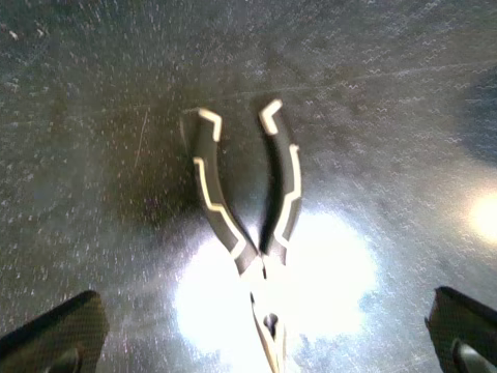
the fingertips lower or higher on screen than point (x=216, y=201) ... lower
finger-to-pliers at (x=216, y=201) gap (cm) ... 9.9
